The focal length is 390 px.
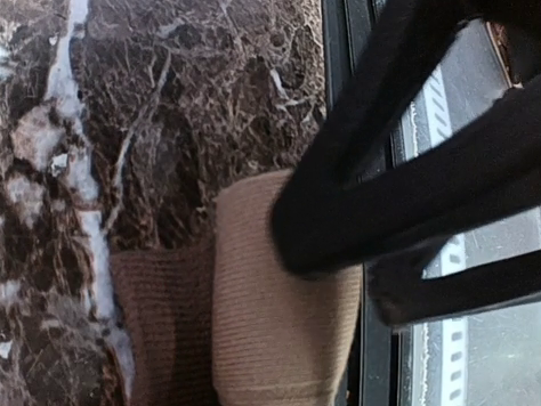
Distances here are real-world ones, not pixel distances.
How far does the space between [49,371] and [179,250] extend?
43mm

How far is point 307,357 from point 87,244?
0.053 meters

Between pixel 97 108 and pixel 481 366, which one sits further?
pixel 481 366

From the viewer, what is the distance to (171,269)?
9.2cm

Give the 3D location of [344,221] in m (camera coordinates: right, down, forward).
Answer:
(0.012, 0.003, 0.066)

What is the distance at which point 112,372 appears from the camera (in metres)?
0.077

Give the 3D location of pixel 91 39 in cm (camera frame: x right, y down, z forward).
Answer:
(-4.6, -4.2, 8.8)

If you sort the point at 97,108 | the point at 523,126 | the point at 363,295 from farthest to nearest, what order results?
the point at 363,295 → the point at 97,108 → the point at 523,126

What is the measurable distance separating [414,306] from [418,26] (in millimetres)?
66

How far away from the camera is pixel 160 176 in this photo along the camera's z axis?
9.5 cm

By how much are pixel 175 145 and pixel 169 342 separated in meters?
0.050

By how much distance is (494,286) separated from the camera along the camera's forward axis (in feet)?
0.270

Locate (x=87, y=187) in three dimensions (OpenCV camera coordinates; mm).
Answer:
(-41, -4, 82)

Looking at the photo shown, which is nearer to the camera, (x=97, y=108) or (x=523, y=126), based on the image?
(x=523, y=126)

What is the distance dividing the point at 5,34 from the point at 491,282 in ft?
0.428

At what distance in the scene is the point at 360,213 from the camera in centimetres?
6.4

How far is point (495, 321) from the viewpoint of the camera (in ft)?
0.811

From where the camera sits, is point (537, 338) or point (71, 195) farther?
point (537, 338)

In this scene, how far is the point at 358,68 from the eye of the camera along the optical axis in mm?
71

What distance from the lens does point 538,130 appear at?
0.043m

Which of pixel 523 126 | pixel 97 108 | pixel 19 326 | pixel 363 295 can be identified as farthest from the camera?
pixel 363 295

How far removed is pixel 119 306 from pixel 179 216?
2.8 cm

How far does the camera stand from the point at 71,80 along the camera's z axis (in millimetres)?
83
